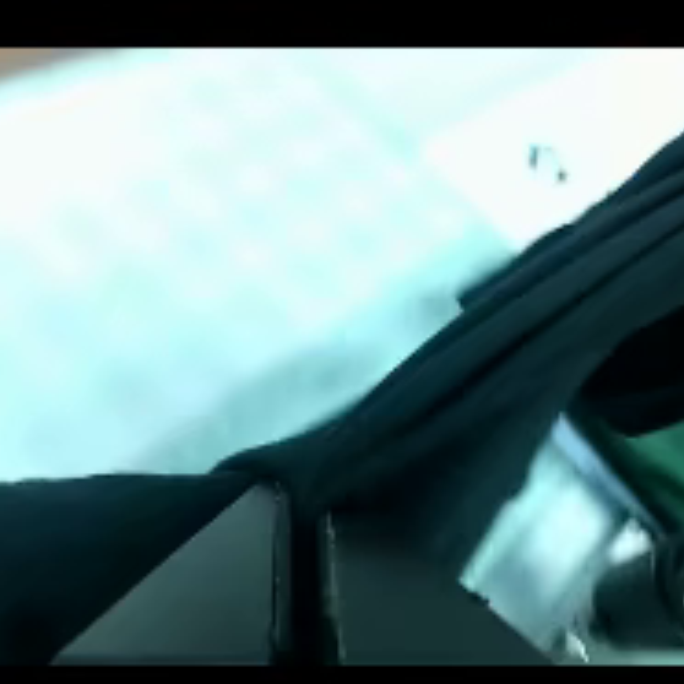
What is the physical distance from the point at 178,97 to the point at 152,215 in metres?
0.145

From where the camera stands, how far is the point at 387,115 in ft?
3.054

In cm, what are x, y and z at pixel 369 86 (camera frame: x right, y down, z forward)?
(2.9, -27.1, 94.7)

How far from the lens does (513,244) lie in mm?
896

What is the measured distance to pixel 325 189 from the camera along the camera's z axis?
836 millimetres

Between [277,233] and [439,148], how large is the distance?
0.794ft

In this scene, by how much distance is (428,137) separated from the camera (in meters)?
0.937

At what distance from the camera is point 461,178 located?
921mm

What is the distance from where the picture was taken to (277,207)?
80.0 centimetres

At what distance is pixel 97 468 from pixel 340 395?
205 millimetres

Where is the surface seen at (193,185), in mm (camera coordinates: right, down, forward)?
(-130, -137, 775)

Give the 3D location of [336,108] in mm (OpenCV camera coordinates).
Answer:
(-6, -237, 905)

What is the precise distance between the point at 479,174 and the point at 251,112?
0.249 metres

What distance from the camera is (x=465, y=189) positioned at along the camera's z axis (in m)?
0.915

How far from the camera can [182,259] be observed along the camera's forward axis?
73.9 cm

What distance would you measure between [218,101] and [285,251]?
0.176 m

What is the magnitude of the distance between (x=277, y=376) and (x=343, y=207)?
203mm

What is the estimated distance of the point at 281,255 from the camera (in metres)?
0.778
